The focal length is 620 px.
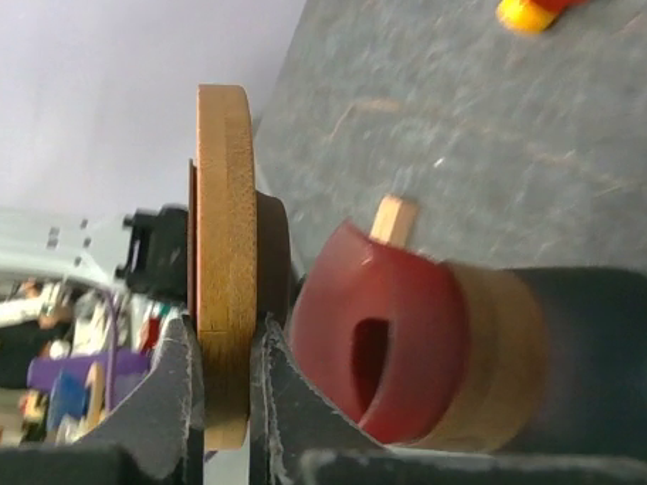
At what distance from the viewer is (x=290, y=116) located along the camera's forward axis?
668 mm

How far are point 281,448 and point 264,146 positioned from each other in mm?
664

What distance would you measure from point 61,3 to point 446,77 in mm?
504

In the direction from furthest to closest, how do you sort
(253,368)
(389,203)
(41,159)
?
(41,159) → (389,203) → (253,368)

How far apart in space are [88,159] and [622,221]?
698 millimetres

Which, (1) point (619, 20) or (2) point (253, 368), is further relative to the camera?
(1) point (619, 20)

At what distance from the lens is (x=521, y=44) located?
1.190 feet

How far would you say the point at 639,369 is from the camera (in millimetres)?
229

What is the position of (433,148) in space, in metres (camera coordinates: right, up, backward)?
(0.070, 0.061, -0.417)

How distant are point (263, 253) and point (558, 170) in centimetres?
21.5

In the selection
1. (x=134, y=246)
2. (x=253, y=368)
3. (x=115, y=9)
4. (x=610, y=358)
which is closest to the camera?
(x=253, y=368)

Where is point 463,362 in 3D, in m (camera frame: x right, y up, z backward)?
(0.042, -0.037, -0.195)

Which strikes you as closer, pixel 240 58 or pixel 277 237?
pixel 277 237

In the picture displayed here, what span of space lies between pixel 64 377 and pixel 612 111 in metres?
0.770

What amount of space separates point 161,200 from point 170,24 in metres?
0.249

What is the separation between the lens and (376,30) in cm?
52.6

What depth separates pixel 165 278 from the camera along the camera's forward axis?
1.708ft

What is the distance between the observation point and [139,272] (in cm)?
51.8

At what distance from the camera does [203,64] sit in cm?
78.2

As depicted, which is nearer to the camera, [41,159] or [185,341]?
[185,341]

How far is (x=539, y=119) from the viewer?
0.339 m

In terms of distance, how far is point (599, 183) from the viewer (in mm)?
297

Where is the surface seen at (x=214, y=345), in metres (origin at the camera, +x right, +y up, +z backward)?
(-0.022, -0.021, -0.120)
